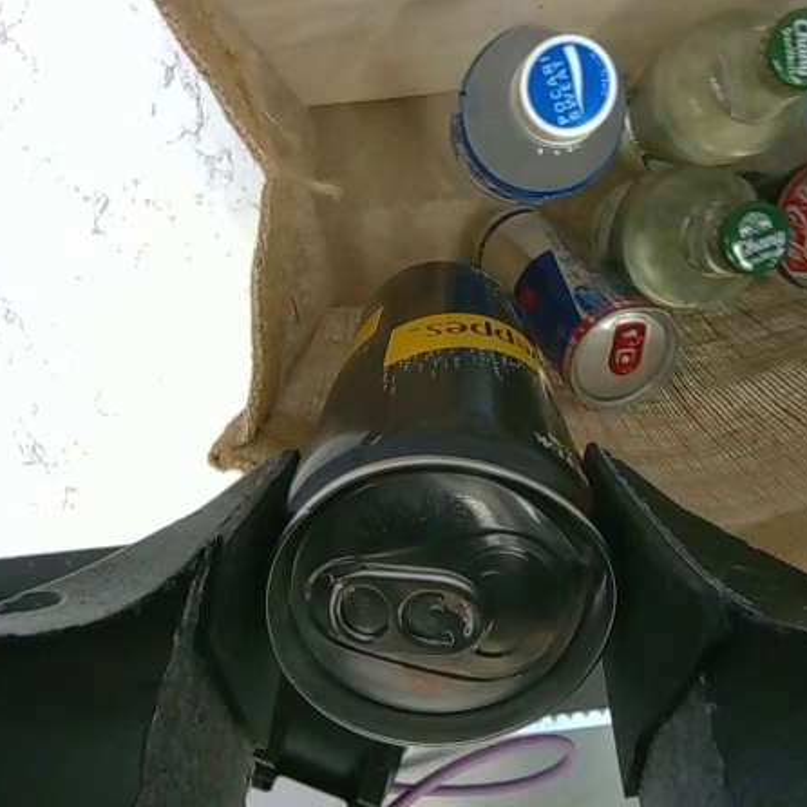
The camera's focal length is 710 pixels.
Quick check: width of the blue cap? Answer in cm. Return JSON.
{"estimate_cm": 2.9}

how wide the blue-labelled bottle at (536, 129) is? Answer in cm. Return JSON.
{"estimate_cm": 5.8}

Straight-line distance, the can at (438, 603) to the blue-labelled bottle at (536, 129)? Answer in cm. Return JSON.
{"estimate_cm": 15.7}

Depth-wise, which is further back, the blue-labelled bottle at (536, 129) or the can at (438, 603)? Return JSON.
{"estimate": "blue-labelled bottle"}

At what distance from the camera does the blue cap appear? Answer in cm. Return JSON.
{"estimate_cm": 20.9}

